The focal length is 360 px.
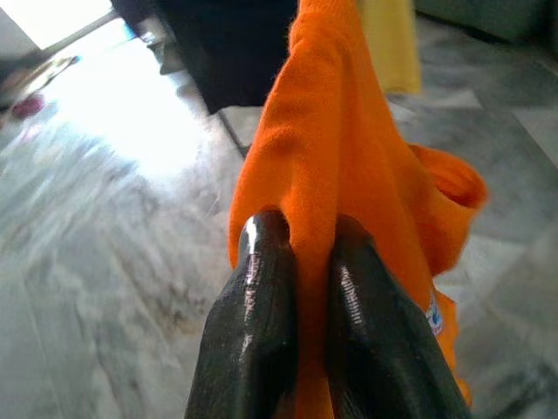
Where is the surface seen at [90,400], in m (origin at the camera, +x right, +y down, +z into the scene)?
(-0.481, 0.484, 0.873)

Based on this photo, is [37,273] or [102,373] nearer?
[102,373]

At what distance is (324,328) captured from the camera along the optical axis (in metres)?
0.07

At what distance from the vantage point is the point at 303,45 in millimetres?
100

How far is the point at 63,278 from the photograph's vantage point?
1.15m

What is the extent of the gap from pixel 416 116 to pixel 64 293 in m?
1.25

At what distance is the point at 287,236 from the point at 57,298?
128.3cm

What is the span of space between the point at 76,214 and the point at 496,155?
1.44m

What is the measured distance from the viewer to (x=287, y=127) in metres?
0.10

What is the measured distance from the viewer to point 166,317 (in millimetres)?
947

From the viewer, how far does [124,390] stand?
34.01 inches

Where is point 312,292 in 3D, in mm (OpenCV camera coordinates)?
(6, 17, 71)

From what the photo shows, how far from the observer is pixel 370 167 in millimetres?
111

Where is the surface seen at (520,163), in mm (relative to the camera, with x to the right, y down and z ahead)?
(629, -115, 920)

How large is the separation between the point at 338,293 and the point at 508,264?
0.92 meters

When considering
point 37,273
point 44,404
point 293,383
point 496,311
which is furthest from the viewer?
point 37,273

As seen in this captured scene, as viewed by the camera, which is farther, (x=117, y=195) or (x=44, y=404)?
(x=117, y=195)

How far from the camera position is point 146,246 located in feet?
3.69

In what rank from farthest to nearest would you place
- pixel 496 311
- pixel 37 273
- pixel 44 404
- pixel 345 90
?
pixel 37 273, pixel 44 404, pixel 496 311, pixel 345 90

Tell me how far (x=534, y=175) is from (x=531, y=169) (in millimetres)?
16

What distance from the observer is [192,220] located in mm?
1134

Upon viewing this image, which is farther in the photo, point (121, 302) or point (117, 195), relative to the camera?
point (117, 195)

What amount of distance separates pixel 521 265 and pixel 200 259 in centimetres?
82.4
